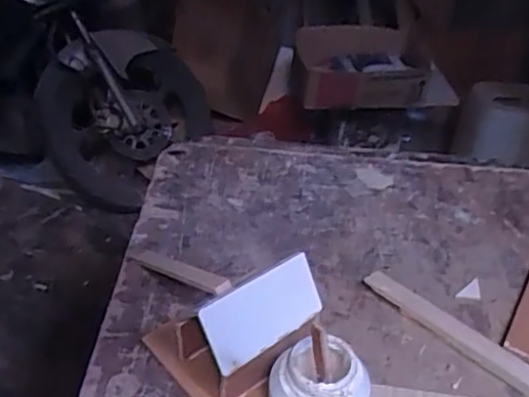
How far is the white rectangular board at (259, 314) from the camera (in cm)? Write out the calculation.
Endpoints: (208, 344), (315, 285)
Actual size ≈ 13.0 cm
Size in pixels = √((315 − 208)² + (344 − 285)²) = 122 px
Focal length ≈ 620 px
Depth = focal length × actual size ÷ size in pixels = 620 × 13.0 ÷ 122 = 66.1 cm
